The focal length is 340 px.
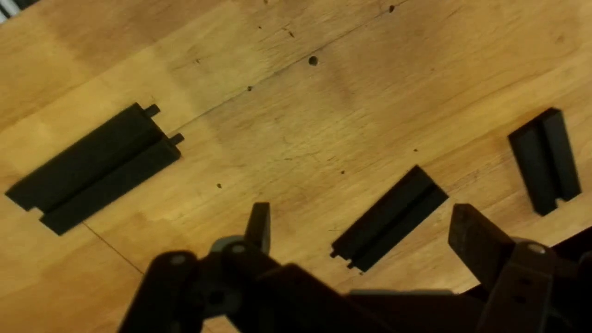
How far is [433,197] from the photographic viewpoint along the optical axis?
1.437ft

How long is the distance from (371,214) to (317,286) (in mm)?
359

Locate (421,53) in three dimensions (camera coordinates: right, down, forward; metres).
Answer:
(0.130, -0.121, 0.357)

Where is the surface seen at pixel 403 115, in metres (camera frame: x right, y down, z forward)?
(0.120, -0.060, 0.385)

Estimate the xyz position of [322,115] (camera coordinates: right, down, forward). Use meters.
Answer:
(0.027, -0.057, 0.367)

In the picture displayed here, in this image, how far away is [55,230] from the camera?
1.168 feet

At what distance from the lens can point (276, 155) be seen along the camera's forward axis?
0.38 m

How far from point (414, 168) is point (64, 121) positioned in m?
0.38

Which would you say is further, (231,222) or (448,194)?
(448,194)

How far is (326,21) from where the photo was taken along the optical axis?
0.33 meters

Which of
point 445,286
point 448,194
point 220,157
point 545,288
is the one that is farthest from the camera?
point 445,286

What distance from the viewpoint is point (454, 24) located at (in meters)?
0.35

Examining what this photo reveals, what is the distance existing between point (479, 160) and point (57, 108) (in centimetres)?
47.1

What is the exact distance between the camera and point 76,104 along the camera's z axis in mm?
314

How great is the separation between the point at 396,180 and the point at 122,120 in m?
0.31

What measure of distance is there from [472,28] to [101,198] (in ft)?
1.39

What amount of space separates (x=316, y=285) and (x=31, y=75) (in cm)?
33.5

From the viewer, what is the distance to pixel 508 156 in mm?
439

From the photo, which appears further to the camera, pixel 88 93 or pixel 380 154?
pixel 380 154

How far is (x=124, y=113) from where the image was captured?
1.047 feet

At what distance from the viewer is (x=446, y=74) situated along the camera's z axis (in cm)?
37.3

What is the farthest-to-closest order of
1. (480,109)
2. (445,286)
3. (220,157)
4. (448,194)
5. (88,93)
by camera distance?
(445,286)
(448,194)
(480,109)
(220,157)
(88,93)

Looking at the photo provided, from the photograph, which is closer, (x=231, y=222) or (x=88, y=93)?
(x=88, y=93)
